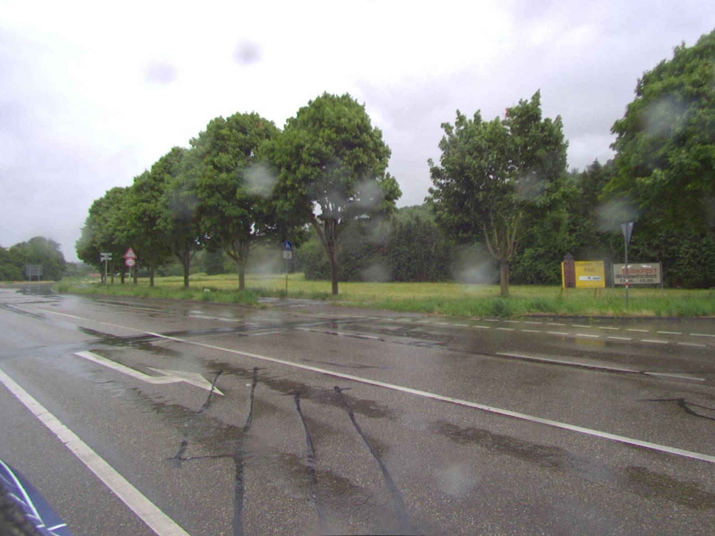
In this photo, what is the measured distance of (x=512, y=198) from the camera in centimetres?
1933

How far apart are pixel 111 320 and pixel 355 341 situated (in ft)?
32.0

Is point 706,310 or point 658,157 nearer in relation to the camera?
point 706,310

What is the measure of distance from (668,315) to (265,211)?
71.6 ft

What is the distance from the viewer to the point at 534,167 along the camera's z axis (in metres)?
19.5

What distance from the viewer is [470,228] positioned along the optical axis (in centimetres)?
2156

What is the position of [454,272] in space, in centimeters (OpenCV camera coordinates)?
(1161, 47, 5302)

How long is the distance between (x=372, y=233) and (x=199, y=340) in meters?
17.7

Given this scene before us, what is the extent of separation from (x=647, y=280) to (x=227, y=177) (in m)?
24.3

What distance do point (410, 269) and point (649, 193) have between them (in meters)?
39.3

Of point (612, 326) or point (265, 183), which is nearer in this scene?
point (612, 326)

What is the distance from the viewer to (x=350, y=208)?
2326 centimetres

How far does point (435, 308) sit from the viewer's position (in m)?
16.6

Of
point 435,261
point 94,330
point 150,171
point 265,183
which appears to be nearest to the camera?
point 94,330

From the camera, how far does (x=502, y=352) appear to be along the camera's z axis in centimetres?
2037

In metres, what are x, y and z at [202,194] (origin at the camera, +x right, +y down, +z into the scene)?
(-9.43, -4.36, 27.57)

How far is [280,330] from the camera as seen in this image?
12194 mm

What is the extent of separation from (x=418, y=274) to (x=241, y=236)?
31527 millimetres

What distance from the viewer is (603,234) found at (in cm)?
4129

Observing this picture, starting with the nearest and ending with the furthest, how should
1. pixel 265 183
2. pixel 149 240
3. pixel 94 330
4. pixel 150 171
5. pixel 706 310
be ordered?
pixel 94 330 < pixel 706 310 < pixel 265 183 < pixel 150 171 < pixel 149 240

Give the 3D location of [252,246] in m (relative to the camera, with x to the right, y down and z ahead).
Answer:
(-7.49, -1.47, 32.16)

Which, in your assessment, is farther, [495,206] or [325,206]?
[325,206]

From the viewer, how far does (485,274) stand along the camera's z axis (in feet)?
162
